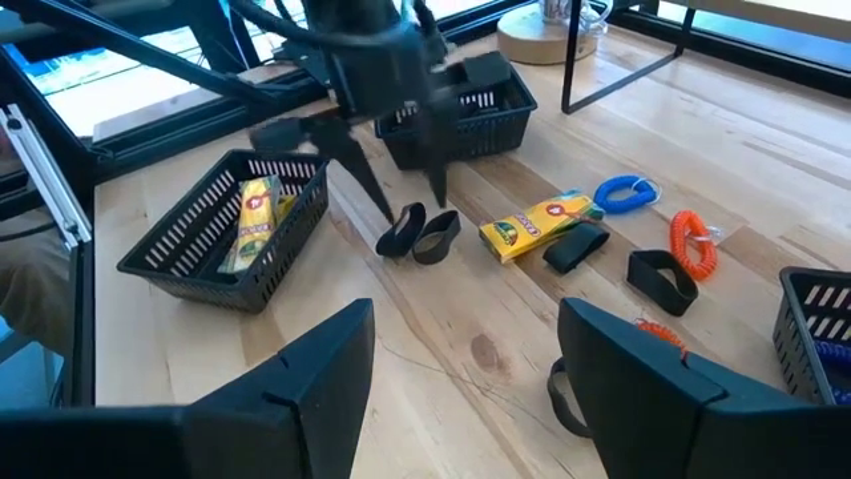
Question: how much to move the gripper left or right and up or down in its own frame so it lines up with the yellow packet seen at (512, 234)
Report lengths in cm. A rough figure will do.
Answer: 5 cm right / 6 cm down

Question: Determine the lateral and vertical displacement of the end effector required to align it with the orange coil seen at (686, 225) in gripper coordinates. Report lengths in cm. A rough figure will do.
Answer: 19 cm right / 5 cm down

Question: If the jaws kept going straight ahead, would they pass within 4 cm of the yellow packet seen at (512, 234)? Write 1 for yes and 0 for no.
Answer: 0

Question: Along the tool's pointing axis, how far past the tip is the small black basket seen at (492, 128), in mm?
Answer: 332 mm

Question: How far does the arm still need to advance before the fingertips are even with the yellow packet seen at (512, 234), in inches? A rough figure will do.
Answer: 9 in

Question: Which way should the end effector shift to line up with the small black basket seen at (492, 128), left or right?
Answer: right

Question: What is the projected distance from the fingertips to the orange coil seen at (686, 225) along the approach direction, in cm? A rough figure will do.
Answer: 23 cm

